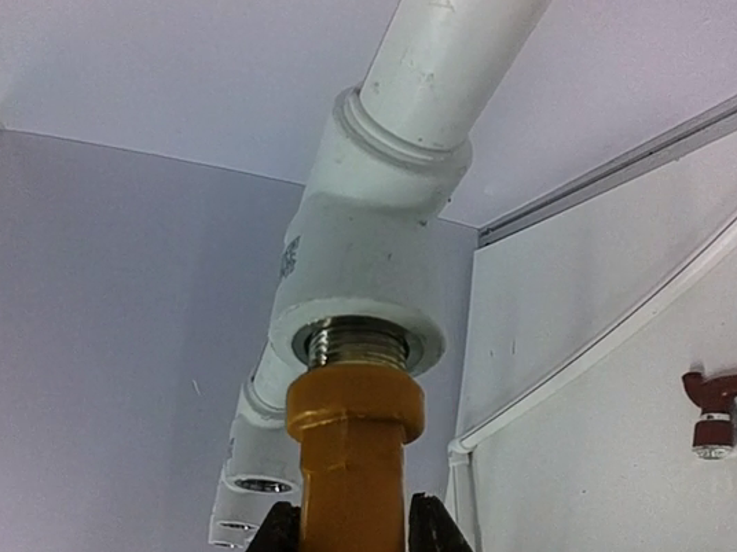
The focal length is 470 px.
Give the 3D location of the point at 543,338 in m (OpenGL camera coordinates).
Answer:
(0.247, -0.087, -0.632)

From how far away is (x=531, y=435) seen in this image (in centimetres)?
60.1

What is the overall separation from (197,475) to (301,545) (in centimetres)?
72.3

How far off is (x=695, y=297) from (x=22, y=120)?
1.01m

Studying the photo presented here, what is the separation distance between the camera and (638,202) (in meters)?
0.50

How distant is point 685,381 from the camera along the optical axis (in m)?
0.37

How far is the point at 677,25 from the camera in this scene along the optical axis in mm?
323

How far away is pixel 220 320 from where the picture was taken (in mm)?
749

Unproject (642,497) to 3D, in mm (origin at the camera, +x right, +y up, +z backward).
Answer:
(283, -226, -395)

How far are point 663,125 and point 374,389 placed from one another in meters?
0.56

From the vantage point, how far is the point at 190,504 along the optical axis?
2.202 ft

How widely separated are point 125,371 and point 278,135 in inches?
17.44

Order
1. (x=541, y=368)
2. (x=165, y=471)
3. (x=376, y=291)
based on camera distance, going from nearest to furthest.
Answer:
(x=376, y=291) → (x=541, y=368) → (x=165, y=471)

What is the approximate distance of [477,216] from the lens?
2.818ft

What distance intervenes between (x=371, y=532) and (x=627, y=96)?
0.53 m

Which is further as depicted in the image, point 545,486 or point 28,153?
point 28,153

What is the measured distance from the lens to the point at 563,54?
1.337ft

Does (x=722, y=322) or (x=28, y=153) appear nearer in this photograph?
(x=722, y=322)

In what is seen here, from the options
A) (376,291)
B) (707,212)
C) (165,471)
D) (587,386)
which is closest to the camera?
(376,291)

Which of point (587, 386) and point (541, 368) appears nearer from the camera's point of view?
point (587, 386)

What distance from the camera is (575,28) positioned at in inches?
14.51

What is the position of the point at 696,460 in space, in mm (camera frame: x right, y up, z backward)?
(308, -171, -348)
